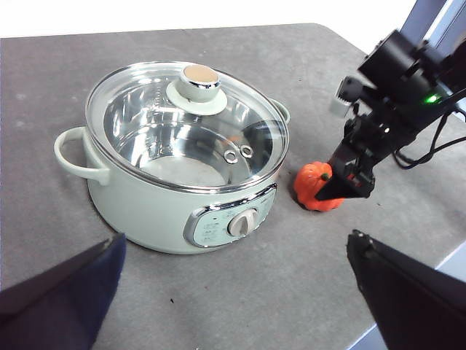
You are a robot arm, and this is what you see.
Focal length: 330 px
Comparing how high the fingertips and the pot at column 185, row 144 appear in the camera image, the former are lower.
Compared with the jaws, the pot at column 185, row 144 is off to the left.
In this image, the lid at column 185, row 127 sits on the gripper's left.
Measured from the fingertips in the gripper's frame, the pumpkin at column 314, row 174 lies 11.8 cm right, 10.5 cm down and 36.2 cm forward.
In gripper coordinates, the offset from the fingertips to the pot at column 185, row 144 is 8.4 cm left, 6.5 cm down and 39.2 cm forward.
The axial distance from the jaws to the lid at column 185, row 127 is 37.9 cm.
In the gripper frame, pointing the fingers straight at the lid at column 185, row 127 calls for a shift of 8.0 cm left and 3.5 cm down.
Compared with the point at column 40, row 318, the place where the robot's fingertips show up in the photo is higher.
